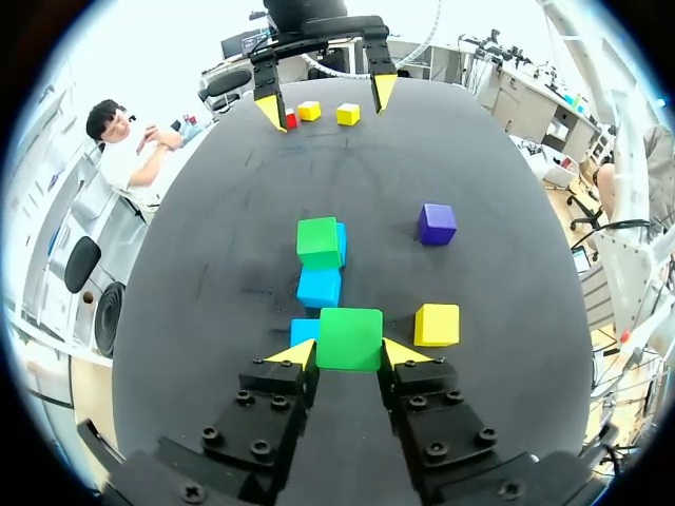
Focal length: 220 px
Is the green cube seen at [350, 334] wider than 0.06 m in width? (yes/no)
=> no
Seen in the photo, is the blue cube seen at [320, 285] positioned left or right of the yellow cube seen at [437, 320]?
=> left
Suppose the blue cube seen at [320, 285] doesn't move. Would the green cube seen at [350, 334] have to travel farther from the camera or closer to the camera to reach it?
=> farther
